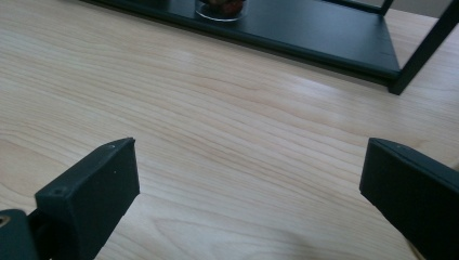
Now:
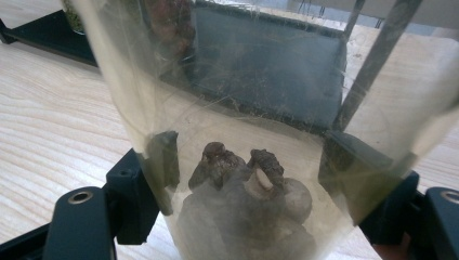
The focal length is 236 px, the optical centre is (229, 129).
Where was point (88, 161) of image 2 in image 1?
[183, 93]
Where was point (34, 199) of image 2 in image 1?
[145, 119]
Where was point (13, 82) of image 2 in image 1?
[83, 30]
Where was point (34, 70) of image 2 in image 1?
[98, 22]
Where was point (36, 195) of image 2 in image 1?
[146, 116]
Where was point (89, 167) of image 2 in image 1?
[186, 97]
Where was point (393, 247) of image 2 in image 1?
out of view
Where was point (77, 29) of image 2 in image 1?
out of view
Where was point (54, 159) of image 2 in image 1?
[150, 90]
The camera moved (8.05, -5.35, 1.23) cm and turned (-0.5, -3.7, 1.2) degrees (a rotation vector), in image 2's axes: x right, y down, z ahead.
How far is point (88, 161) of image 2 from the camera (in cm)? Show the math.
In image 1: (183, 93)
Lens distortion: small
Without the rotation = (183, 93) rotated by (0.5, 3.7, -1.2) degrees = (198, 92)
Disparity in x = 198 - 88 = 110 px
Pixels from centre = 198 - 229 = -31 px
Depth = (focal length * move right - pixels from centre * move ahead) / disparity = (236 * 8.05 - (-31) * 1.23) / 110 = (1899.8 - (-38.13)) / 110 = 1937.93 / 110 = 17.6 cm
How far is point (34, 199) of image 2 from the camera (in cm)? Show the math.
In image 1: (145, 119)
Lens distortion: small
Without the rotation = (145, 119) rotated by (0.5, 3.7, -1.2) degrees = (162, 119)
Disparity in x = 162 - 34 = 128 px
Pixels from centre = 162 - 229 = -67 px
Depth = (focal length * move right - pixels from centre * move ahead) / disparity = (236 * 8.05 - (-67) * 1.23) / 128 = (1899.8 - (-82.41)) / 128 = 1982.21 / 128 = 15.5 cm
